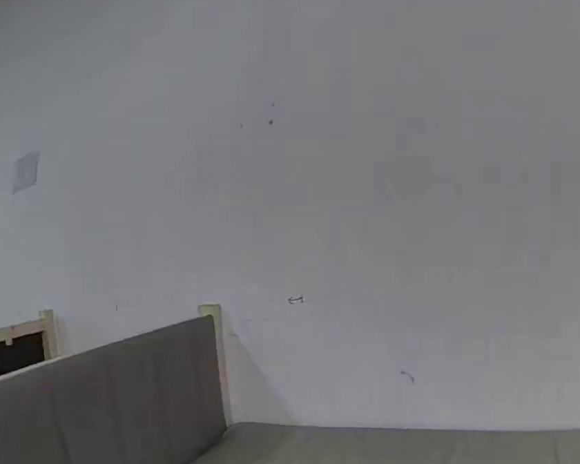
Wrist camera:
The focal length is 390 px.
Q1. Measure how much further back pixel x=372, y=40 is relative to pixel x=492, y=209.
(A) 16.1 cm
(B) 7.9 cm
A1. A

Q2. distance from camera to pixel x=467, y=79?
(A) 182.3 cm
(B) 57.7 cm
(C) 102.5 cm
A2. C

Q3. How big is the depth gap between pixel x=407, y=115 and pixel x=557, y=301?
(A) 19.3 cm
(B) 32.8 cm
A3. A

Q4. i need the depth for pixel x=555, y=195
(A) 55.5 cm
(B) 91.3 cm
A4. B

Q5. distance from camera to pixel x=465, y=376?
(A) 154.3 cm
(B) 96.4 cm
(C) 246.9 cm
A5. B

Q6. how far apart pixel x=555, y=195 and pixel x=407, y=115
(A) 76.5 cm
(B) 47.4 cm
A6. B

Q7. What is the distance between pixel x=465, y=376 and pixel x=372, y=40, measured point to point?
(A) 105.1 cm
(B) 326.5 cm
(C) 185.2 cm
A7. A

